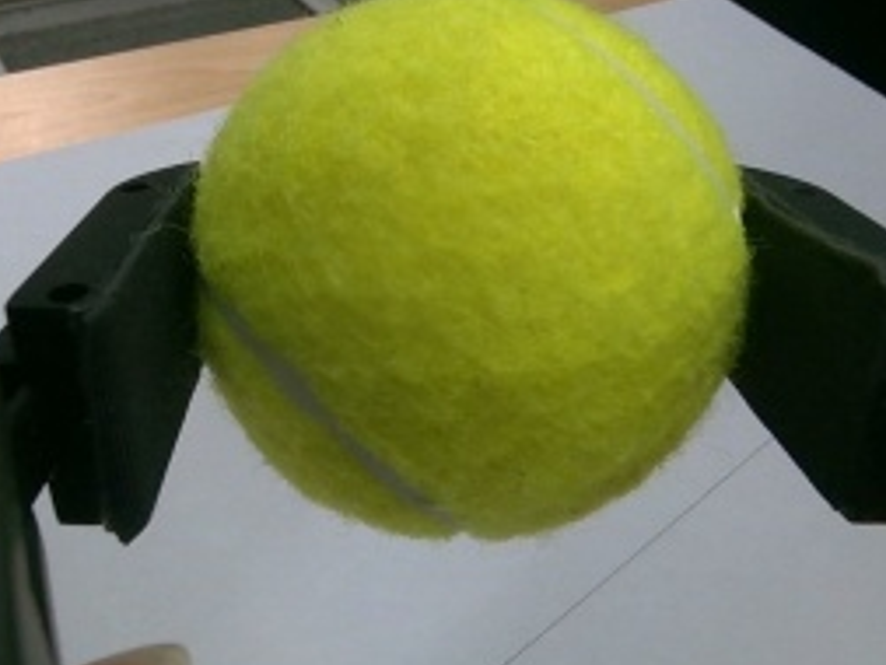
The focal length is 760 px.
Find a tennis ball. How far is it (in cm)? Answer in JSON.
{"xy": [467, 239], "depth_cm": 7.7}
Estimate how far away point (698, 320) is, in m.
0.084
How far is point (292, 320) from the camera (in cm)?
8.4
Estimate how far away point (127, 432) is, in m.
0.080
